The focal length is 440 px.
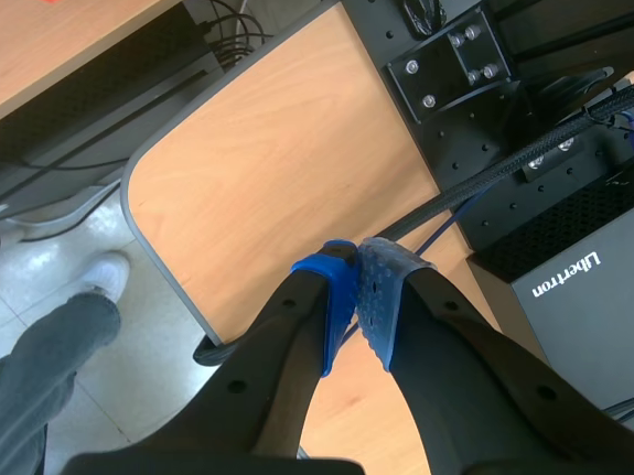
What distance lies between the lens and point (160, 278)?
3.449 feet

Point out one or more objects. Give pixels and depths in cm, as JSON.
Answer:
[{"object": "floor", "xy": [6, 257], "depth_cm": 99.7}]

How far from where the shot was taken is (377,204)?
0.378 m

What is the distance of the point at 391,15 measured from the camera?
0.340m

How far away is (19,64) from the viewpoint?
33.6cm

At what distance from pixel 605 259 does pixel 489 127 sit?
0.139m

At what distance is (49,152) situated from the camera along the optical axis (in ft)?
1.641

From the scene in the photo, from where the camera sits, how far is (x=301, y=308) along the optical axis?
9.1 centimetres

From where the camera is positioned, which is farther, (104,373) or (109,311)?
(104,373)

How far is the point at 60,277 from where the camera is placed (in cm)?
102.4

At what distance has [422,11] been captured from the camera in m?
0.333

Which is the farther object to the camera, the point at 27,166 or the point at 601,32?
the point at 27,166

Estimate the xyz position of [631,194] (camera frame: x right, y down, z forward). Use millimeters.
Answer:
(249, -34, 340)

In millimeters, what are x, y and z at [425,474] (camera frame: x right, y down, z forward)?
(113, 249, 447)

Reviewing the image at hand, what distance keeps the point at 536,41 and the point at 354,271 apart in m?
0.234

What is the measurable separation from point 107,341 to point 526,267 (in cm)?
91.9

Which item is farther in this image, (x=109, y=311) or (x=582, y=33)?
(x=109, y=311)

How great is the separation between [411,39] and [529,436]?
343mm
